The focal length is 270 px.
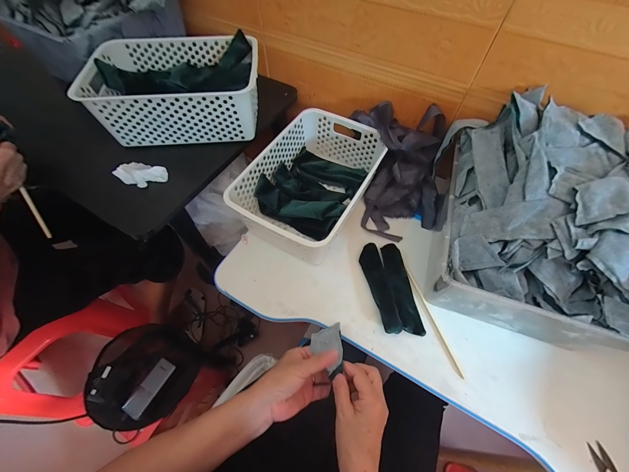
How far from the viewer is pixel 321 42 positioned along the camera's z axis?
1.916 ft

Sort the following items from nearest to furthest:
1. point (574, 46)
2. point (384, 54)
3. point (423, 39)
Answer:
point (574, 46) → point (423, 39) → point (384, 54)

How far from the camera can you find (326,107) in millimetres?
673

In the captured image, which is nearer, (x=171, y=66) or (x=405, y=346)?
(x=405, y=346)

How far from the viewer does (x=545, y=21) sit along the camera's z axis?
0.382m

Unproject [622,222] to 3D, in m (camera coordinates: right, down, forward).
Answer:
(0.367, -0.016, 0.316)

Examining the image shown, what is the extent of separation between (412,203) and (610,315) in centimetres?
33.7

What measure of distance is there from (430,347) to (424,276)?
127mm

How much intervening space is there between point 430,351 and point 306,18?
70.2 centimetres

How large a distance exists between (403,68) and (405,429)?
71.6cm

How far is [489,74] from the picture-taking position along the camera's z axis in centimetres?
45.8

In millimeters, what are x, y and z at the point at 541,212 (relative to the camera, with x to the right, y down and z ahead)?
(305, -31, 357)

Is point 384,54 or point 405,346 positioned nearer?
point 405,346

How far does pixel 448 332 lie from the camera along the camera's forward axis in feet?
1.494

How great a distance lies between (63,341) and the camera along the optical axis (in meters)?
1.081

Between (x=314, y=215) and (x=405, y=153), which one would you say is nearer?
(x=314, y=215)

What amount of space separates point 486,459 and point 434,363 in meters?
0.562

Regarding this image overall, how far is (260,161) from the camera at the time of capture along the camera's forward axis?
52.1 cm

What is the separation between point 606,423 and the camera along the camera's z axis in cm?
39.3

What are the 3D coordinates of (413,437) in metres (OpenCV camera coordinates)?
(0.190, 0.386, 0.509)

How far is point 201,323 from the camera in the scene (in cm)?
105.1

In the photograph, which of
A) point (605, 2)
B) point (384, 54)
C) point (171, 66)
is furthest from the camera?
point (171, 66)

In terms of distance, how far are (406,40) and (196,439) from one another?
706 millimetres
